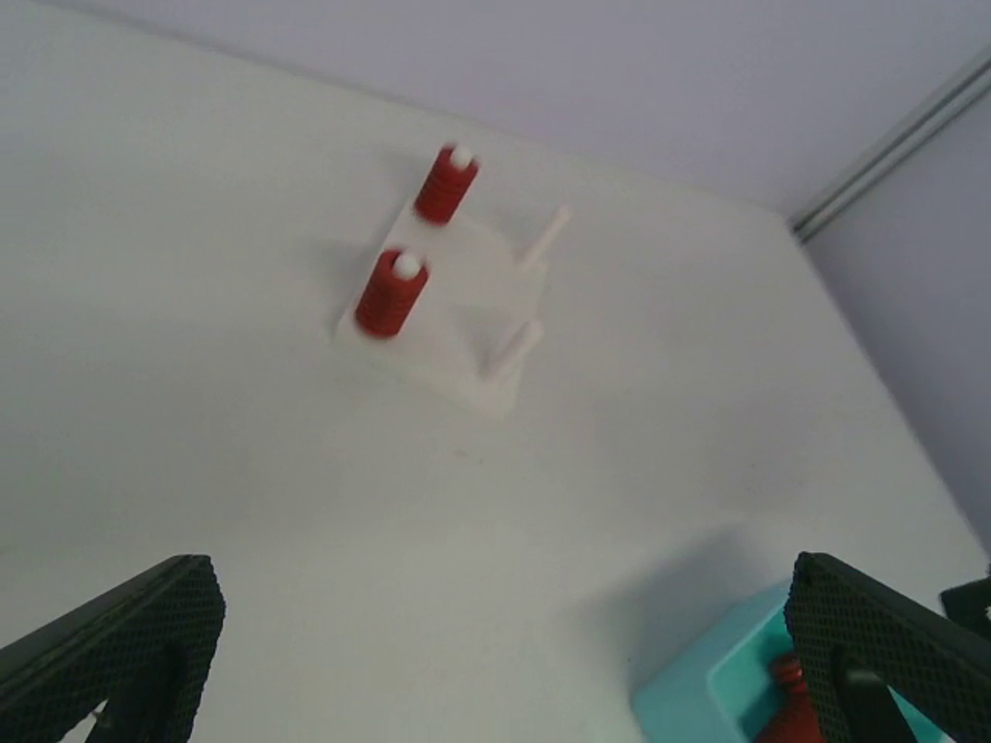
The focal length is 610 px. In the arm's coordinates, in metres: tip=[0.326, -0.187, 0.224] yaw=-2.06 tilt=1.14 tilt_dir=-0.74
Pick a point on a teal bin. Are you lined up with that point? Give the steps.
Teal bin: pixel (714, 695)
Going straight down, the gripper lands at: (254, 737)
Gap right in the image ≈ 0.191 m
Gap up in the image ≈ 0.018 m
Image right, in the arm's axes = (cos(yaw), sin(yaw)) = (cos(-2.06), sin(-2.06)) = (-0.470, -0.883)
Image up, in the arm's axes = (-sin(yaw), cos(yaw)) = (0.883, -0.470)
Move = gap right · image right + gap up · image up = 0.191 · (-0.470, -0.883) + 0.018 · (0.883, -0.470) = (-0.074, -0.177) m
Target = tip + move = (0.326, -0.187) + (-0.074, -0.177) = (0.252, -0.364) m
Length of the move = √((-0.074)² + (-0.177)²) = 0.192 m
Lined up (within 0.02 m)? 0.192 ≥ 0.02, so no
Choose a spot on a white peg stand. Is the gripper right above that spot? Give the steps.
White peg stand: pixel (480, 294)
Going straight down, the gripper lands at: (254, 737)
Gap right in the image ≈ 0.090 m
Gap up in the image ≈ 0.271 m
Image right, in the arm's axes = (cos(yaw), sin(yaw)) = (cos(-2.06), sin(-2.06)) = (-0.470, -0.883)
Image up, in the arm's axes = (-sin(yaw), cos(yaw)) = (0.883, -0.470)
Move = gap right · image right + gap up · image up = 0.090 · (-0.470, -0.883) + 0.271 · (0.883, -0.470) = (0.197, -0.207) m
Target = tip + move = (0.326, -0.187) + (0.197, -0.207) = (0.523, -0.394) m
Length of the move = √(0.197² + (-0.207)²) = 0.286 m
Lined up (within 0.02 m)? 0.286 ≥ 0.02, so no
